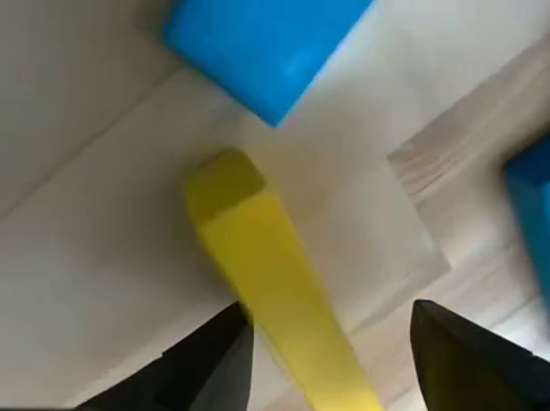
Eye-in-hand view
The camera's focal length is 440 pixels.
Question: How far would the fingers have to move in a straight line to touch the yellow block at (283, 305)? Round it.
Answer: 2 centimeters

